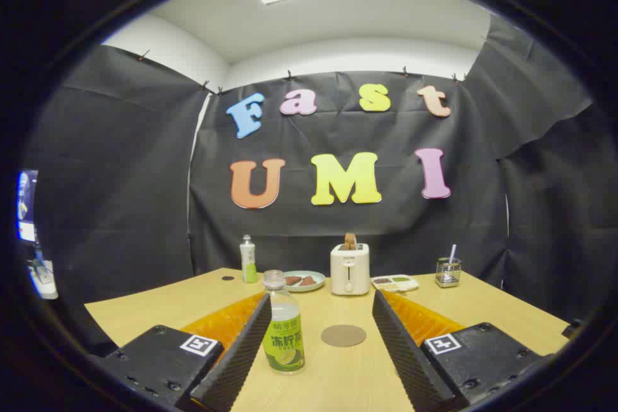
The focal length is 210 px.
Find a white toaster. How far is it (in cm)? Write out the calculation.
Location: (350, 269)
Endpoints: (331, 269), (369, 269)
Size in pixels = 369 - 331 = 38 px
Physical size ≈ 11.9 cm
Distance from the camera = focal length * physical size / size in pixels = 210 * 11.9 / 38 = 65.8 cm
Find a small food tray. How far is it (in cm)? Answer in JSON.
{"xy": [396, 283], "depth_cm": 63.4}
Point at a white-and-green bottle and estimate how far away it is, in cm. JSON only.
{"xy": [248, 259], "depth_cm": 72.6}
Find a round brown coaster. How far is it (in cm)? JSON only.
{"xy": [343, 336], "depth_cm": 33.9}
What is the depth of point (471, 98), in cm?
87.6
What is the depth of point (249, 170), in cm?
100.3
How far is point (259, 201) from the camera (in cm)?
98.1
